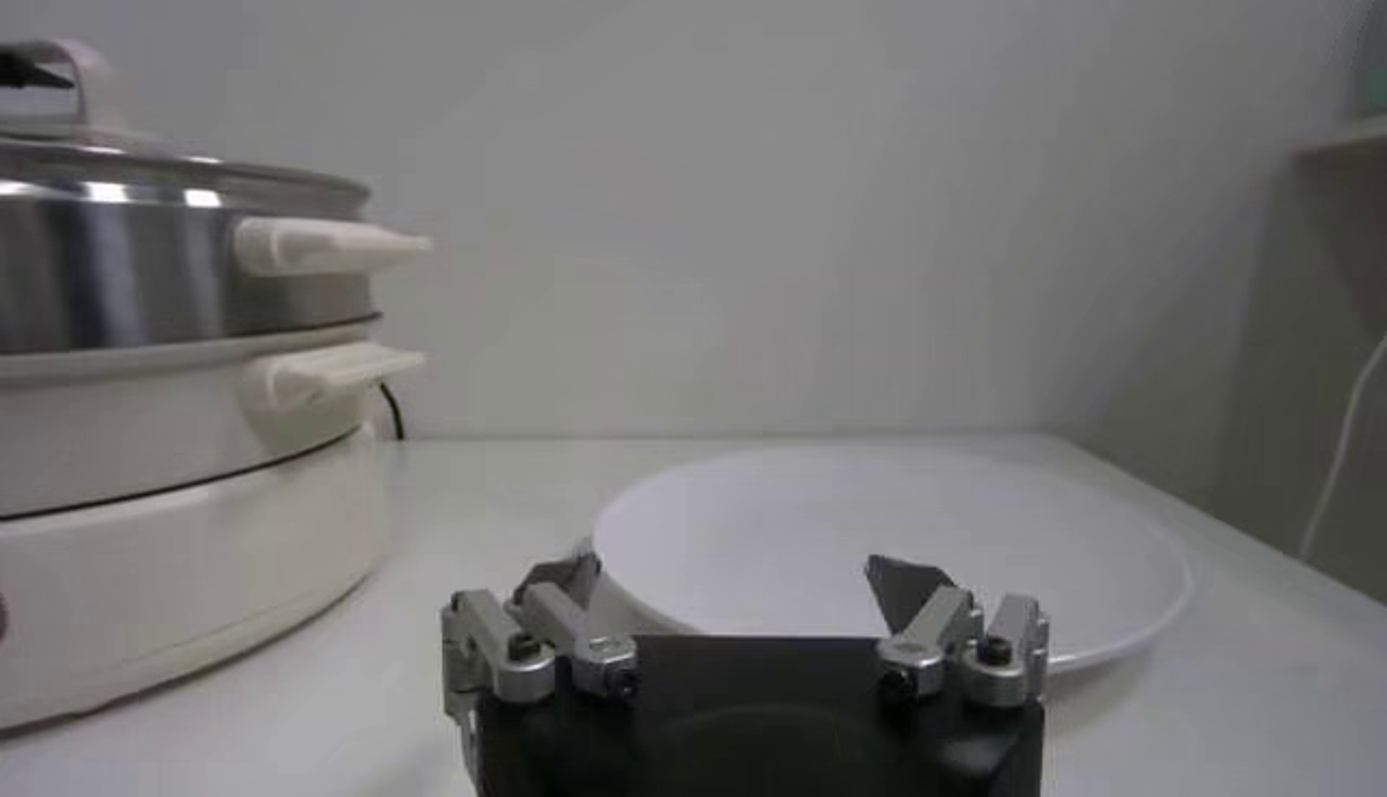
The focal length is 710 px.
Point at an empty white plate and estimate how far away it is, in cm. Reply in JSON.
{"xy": [911, 531], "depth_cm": 46.0}
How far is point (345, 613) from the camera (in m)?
0.37
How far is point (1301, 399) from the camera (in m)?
0.73
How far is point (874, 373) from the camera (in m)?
0.72
